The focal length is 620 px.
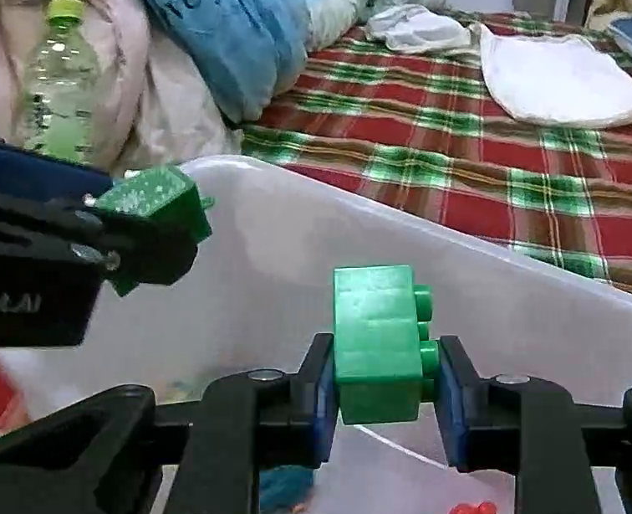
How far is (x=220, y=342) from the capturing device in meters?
0.383

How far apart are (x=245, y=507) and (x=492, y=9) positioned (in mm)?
2117

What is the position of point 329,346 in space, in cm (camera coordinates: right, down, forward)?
(0.3, 1.8, 12.7)

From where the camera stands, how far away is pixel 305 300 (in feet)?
1.123

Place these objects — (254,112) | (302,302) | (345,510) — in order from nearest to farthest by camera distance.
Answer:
1. (345,510)
2. (302,302)
3. (254,112)

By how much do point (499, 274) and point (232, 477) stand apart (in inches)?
8.60

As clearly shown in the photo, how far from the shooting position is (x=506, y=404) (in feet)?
0.318

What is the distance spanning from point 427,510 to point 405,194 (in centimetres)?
35.0

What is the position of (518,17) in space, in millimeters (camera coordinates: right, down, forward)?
(463, -551, 1313)

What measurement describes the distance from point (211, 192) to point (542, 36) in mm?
1090

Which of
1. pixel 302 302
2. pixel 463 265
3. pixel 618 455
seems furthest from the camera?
pixel 302 302

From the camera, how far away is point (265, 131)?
0.699m

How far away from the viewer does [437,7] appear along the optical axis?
1305 mm

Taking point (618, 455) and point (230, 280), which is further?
point (230, 280)

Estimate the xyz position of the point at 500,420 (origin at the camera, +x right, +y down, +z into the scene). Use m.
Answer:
(0.029, 0.026, 0.094)

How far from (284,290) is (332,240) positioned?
0.159 ft

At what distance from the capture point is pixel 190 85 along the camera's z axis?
0.555 meters

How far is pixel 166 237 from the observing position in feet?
0.557

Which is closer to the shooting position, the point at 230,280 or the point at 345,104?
the point at 230,280

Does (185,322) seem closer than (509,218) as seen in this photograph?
Yes

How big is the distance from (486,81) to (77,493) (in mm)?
937

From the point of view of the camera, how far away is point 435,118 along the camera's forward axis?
30.83 inches

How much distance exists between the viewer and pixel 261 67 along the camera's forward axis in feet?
2.043
